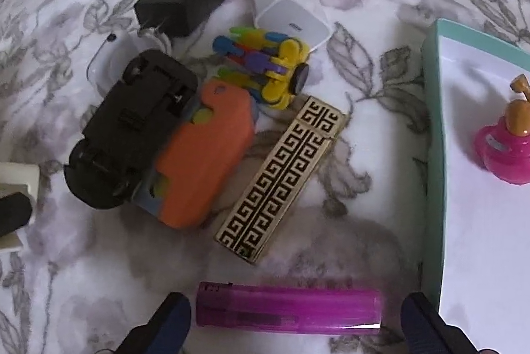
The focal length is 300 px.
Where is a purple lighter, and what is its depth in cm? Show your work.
Location: (288, 310)
Endpoints: (287, 333), (289, 287)
Span in pixels = √((289 - 287)² + (333 - 287)²) = 46 px
True span ≈ 1.9 cm
Distance from the camera = focal length · true span / span in pixels = 300 · 1.9 / 46 = 12.4 cm
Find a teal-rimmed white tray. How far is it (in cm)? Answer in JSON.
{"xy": [434, 171], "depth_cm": 12.4}
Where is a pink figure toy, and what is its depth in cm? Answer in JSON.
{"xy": [514, 149], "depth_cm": 10.9}
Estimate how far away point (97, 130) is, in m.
0.10
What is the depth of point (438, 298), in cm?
10.5
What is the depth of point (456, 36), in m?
0.14
